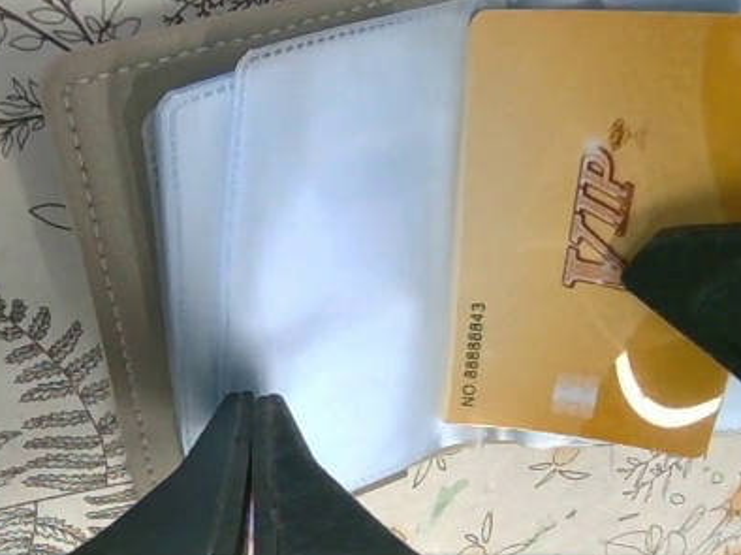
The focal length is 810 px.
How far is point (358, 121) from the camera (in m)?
0.13
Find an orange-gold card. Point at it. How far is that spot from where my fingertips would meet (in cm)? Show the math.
Where the fingertips would meet: pixel (253, 408), depth ≈ 14.9 cm
Orange-gold card: pixel (634, 108), depth ≈ 13.7 cm
Ahead = object depth − fingertip depth = 13.7 − 14.9 = -1.2 cm
Right of the fingertips ≈ 6.5 cm
Down from the fingertips ≈ -5.2 cm
Straight-line distance = √(ahead² + right² + down²) = √((-1.2)² + 6.5² + (-5.2)²) = 8.4 cm
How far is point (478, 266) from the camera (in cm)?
15.5
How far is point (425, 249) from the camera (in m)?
0.15
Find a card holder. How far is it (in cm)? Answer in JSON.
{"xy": [110, 81], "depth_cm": 11.8}
